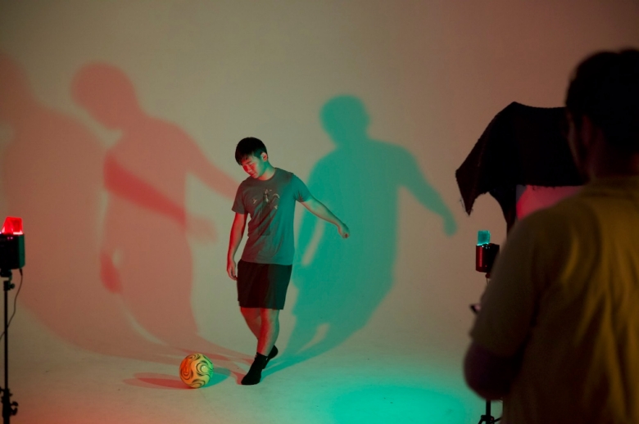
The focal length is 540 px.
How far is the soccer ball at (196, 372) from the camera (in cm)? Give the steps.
Edge pixels: (196, 353), (196, 388)
True size ≈ 21.9 cm
Size in pixels = 388 − 353 = 35 px
Distance = focal length × true size / size in pixels = 540 × 21.9 / 35 = 337.9 cm
